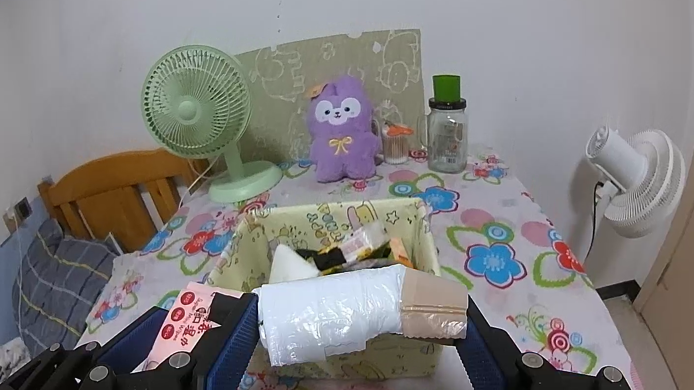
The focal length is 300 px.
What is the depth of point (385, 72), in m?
0.601
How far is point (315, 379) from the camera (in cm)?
25.2
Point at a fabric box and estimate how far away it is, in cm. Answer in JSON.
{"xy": [321, 225], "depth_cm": 32.8}
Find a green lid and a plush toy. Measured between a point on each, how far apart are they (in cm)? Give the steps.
Green lid: pixel (446, 83), depth ≈ 48.4 cm
Plush toy: pixel (346, 145), depth ≈ 56.0 cm
Difference across the image ≈ 20.7 cm
Depth difference = 56.0 - 48.4 = 7.6 cm
Distance = √(difference across the image² + depth difference²) = √(20.7² + 7.6²) = 22.1 cm
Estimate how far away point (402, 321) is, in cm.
10.4
